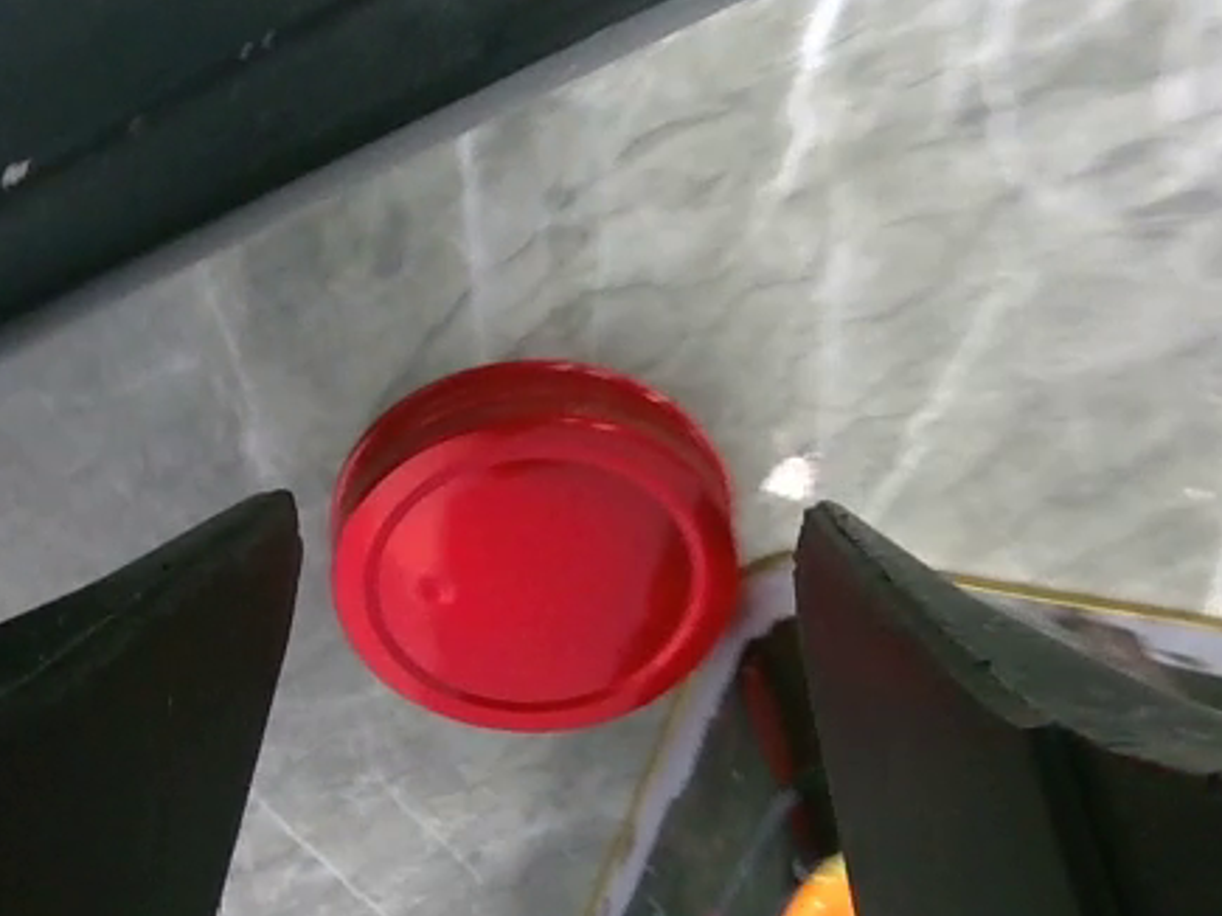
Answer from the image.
<question>What's the distance to the red lid at [535, 580] from the camera position, in inches? Leave out the unit.</question>
<answer>6.6</answer>
<question>How wide must the gripper open to fit around the red lid at [535, 580], in inches? Leave out the unit.</question>
<answer>2.3</answer>
